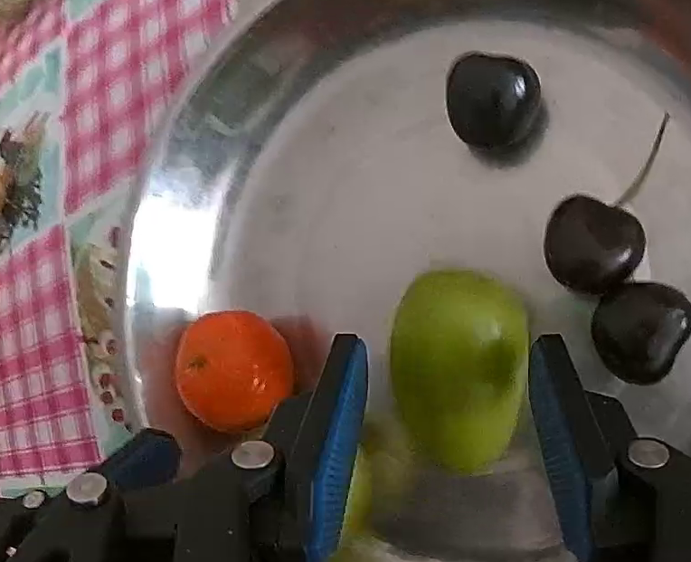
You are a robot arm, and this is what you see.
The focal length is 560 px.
The vector from the blurred green fruit @ [459, 370] to the mandarin @ [234, 370] has a length of 7.0 centimetres.
The scene depth at pixel [44, 2] is 31.5 centimetres.
From the viewpoint of this photo, the mandarin @ [234, 370] is 16.6 centimetres away.
In camera coordinates, the blurred green fruit @ [459, 370] has a depth of 13.4 centimetres.
Of the pair pixel [673, 166] and pixel [30, 45], the one farther out is pixel [30, 45].
Looking through the camera, pixel [225, 159] is about 20.1 centimetres away.
Comparing pixel [31, 338] and pixel [418, 11], the more distant object is pixel [31, 338].
